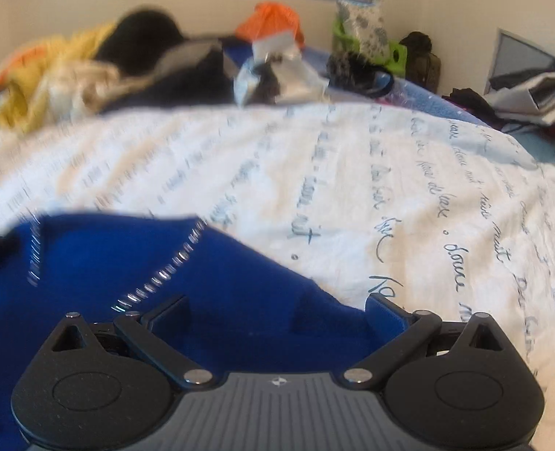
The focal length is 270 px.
Do you think the bed at pixel x=355, y=178 or the spot at pixel x=329, y=61 is closer to the camera?
the bed at pixel x=355, y=178

Camera distance of the spot at pixel x=383, y=54 in cm? A rough figure will do.
173 cm

I'm trying to tell which is farther from the camera, the spot at pixel x=490, y=132 or the spot at pixel x=78, y=60.
the spot at pixel x=78, y=60

